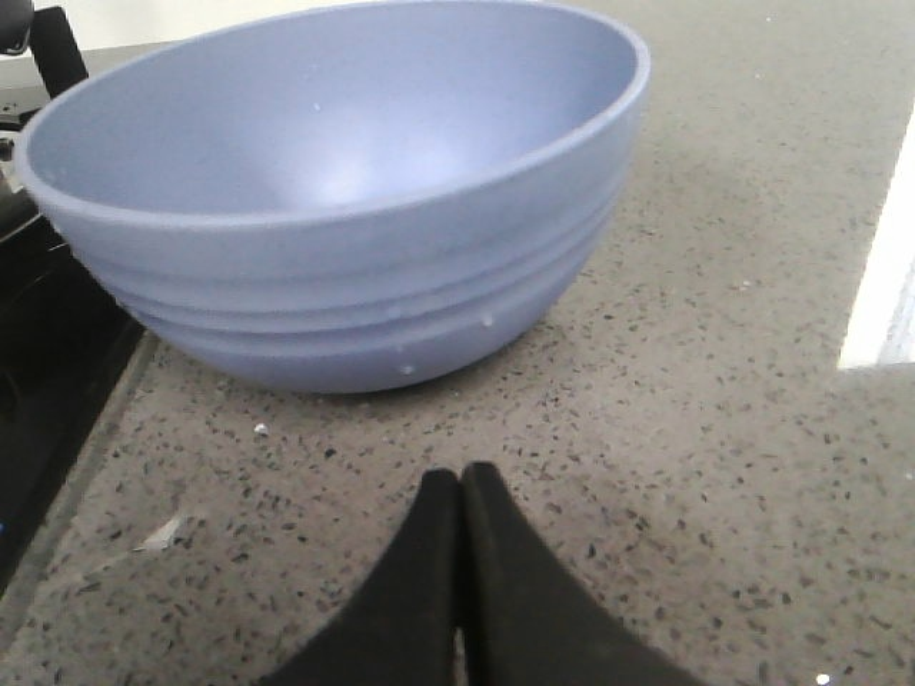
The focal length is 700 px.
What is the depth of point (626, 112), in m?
0.138
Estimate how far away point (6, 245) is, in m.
0.268
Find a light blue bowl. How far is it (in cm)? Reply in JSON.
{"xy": [359, 215], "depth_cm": 11.6}
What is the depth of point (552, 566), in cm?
8.2
